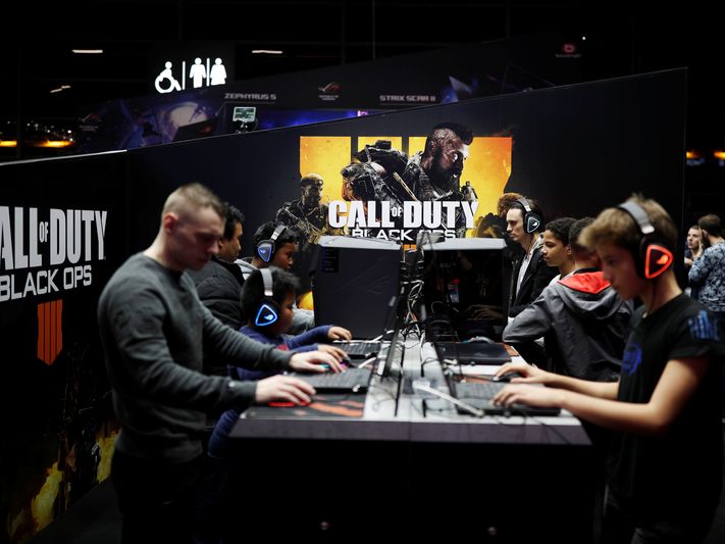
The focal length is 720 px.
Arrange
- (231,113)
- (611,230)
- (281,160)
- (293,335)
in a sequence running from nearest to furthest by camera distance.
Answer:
(611,230) → (293,335) → (281,160) → (231,113)

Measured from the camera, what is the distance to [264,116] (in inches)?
319

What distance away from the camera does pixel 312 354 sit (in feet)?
7.92

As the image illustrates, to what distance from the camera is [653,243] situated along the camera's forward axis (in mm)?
1806

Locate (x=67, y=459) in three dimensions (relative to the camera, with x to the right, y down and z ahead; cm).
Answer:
(-161, 102, 395)

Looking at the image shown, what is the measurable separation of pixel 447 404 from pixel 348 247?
3.99 feet

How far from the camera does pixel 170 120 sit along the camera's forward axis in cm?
836

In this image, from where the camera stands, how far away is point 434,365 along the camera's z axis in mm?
2631

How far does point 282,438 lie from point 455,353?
3.63 feet

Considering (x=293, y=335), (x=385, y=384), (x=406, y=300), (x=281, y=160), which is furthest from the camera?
(x=281, y=160)

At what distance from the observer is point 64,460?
3.91 metres

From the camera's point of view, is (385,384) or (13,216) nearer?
(385,384)

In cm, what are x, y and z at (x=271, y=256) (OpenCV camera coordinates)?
(-49, -8, 393)

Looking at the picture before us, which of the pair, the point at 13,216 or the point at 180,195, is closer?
the point at 180,195

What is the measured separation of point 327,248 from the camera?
10.1ft

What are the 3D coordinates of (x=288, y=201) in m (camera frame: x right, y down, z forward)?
(-0.60, -0.57, 5.81)

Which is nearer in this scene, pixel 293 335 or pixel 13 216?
pixel 13 216

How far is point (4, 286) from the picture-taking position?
3.16 meters

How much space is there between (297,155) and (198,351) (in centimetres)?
382

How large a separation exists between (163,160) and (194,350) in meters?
3.59

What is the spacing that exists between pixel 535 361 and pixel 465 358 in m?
1.56

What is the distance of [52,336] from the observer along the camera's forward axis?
12.1 ft

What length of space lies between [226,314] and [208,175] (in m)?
2.70
